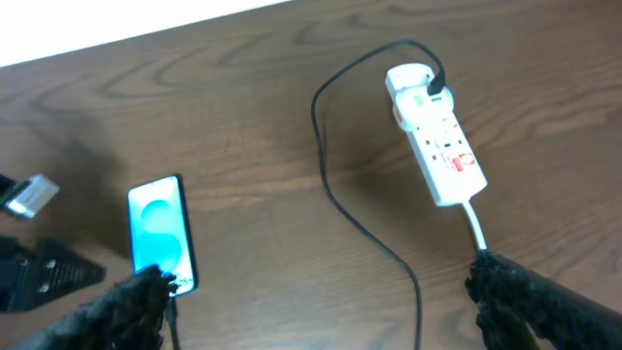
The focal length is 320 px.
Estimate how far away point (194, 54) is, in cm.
53.1
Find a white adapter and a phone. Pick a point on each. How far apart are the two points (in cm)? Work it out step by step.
White adapter: at (424, 115), depth ~ 39.5 cm
Phone: at (156, 203), depth ~ 42.7 cm
Gap in the image plane ~ 36.9 cm
Depth gap = 42.7 - 39.5 = 3.2 cm
Distance = sqrt(gap in the image plane**2 + depth gap**2) = sqrt(36.9**2 + 3.2**2) = 37.0 cm
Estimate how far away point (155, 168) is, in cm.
45.6
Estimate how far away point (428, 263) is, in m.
0.377
